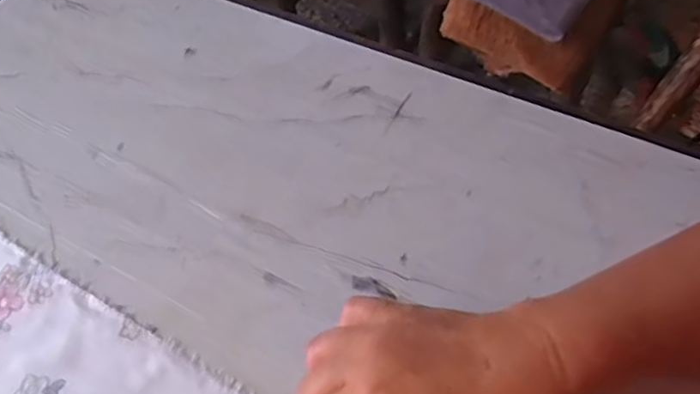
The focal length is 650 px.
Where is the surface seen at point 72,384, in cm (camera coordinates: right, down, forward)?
(-15.7, 10.5, 37.4)

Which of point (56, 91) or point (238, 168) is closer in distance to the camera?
point (238, 168)

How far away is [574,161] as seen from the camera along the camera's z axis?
1.397 ft

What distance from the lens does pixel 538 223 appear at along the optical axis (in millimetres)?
413

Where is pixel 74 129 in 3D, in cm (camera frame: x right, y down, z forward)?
(-20.4, -5.0, 47.5)

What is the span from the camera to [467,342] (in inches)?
11.87

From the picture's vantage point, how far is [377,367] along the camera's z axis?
0.977ft

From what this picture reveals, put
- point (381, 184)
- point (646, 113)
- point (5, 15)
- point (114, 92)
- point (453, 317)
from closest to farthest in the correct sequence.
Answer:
point (453, 317) < point (381, 184) < point (114, 92) < point (5, 15) < point (646, 113)

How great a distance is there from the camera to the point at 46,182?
0.452m

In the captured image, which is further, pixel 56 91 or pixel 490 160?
pixel 56 91

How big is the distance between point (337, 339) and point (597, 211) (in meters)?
0.189

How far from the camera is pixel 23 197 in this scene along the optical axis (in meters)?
0.446

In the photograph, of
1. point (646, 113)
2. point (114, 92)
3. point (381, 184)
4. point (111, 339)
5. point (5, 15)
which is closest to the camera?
point (111, 339)

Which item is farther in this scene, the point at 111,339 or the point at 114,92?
the point at 114,92

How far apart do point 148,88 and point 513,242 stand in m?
0.289

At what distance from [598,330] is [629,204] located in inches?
5.68

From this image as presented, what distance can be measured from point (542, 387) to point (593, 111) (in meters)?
0.981

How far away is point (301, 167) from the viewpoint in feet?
1.454

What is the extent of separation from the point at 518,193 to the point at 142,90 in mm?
286

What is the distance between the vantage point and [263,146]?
45.6cm

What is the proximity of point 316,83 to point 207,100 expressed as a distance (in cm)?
8.2

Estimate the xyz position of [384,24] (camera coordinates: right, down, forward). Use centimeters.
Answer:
(5.8, -28.7, 106.4)

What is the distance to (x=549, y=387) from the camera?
28.6cm
